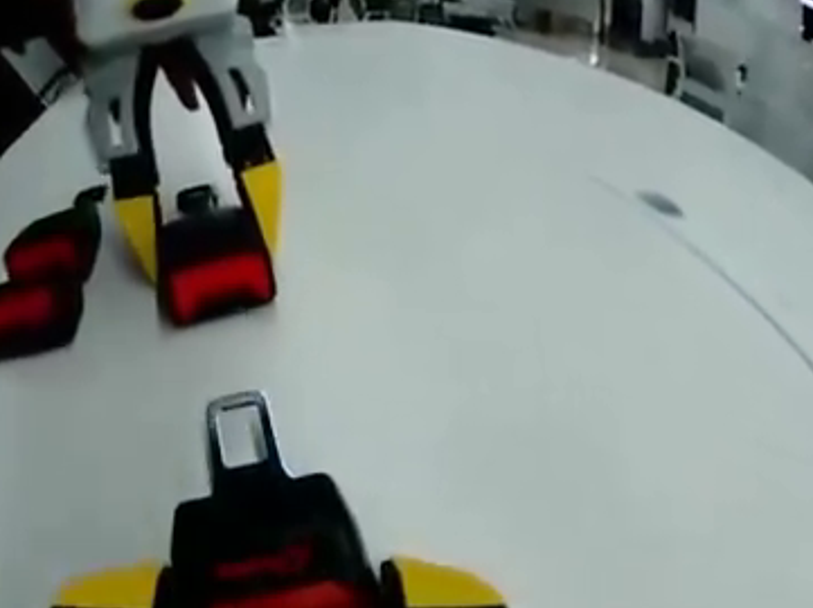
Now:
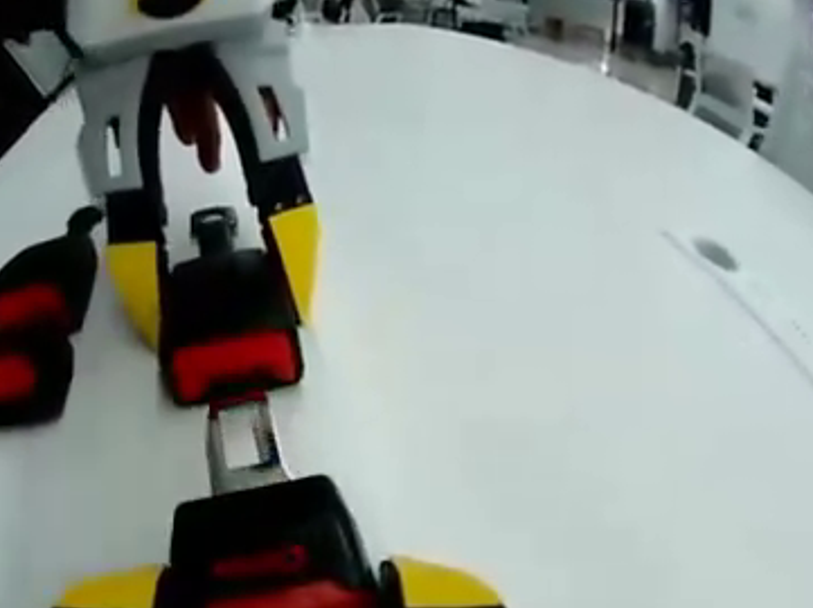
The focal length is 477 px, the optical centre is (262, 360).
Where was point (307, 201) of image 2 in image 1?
[271, 158]
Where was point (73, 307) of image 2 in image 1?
[82, 260]
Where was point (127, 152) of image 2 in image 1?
[125, 125]
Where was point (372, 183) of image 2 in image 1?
[344, 156]
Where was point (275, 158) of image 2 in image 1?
[245, 126]
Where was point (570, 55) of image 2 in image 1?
[558, 47]
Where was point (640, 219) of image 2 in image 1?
[595, 178]
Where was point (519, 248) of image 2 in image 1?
[473, 201]
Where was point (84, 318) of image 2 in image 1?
[92, 269]
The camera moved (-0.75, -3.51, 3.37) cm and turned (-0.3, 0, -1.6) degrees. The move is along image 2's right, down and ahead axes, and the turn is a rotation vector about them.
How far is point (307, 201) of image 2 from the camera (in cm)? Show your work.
Match in image 1: (271, 158)
Lens distortion: too large to triangulate
Depth ≈ 18.2 cm
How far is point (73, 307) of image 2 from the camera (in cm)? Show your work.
Match in image 1: (82, 260)
Lens distortion: too large to triangulate
Depth ≈ 20.9 cm
